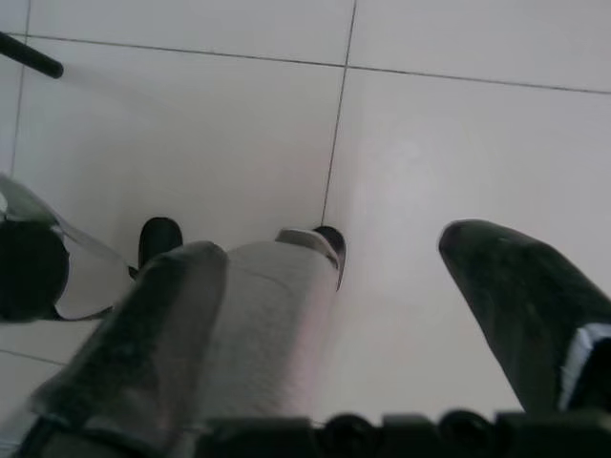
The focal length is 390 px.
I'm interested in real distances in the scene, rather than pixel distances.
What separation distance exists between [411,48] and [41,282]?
22.35 inches

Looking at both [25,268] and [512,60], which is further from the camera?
[512,60]

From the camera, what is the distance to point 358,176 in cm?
59.6

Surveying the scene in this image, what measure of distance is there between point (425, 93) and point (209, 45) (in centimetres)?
34.6

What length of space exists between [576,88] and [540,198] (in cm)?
17.5

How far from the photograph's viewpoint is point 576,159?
1.903 ft

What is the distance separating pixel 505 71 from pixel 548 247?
0.616m

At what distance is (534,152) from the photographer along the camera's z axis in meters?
0.582

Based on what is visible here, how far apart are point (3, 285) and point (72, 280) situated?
8.0 cm

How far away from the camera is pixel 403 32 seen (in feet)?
1.943

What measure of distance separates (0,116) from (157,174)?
0.275 metres

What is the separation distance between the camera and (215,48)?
1.998ft

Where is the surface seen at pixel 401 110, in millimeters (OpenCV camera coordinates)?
(147, -176, 592)

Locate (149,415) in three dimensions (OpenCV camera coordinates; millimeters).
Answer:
(-26, 31, 63)

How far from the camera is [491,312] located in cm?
8.3

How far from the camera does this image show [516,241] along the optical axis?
81 mm

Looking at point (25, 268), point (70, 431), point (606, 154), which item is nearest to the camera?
point (70, 431)

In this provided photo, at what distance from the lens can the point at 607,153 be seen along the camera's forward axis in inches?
22.76

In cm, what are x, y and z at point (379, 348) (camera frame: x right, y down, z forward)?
(11.3, 19.1, 59.2)

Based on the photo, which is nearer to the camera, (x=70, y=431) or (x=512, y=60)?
(x=70, y=431)

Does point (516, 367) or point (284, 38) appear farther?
point (284, 38)

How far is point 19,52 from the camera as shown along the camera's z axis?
1.788 feet

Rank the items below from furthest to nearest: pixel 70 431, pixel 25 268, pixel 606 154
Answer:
1. pixel 606 154
2. pixel 25 268
3. pixel 70 431
